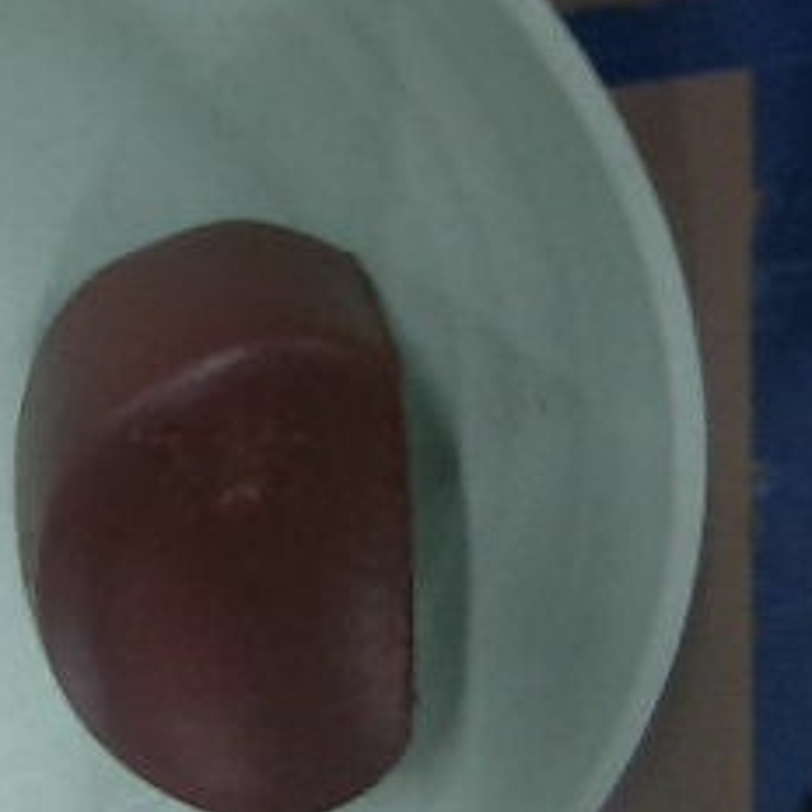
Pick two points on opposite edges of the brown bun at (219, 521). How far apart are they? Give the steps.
Actual size ≈ 4.1 cm
Edges: (18, 525), (414, 518)
Apparent size = √((414 − 18)² + (525 − 518)²) = 396 px
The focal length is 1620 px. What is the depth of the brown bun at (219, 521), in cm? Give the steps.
Distance from the camera = focal length × actual size / apparent size = 1620 × 4.1 / 396 = 16.8 cm
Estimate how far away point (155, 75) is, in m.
0.180
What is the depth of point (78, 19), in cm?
17.7
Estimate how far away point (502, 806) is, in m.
0.201
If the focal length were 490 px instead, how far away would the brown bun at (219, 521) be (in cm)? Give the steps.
Distance from the camera = focal length × actual size / apparent size = 490 × 4.1 / 396 = 5.1 cm
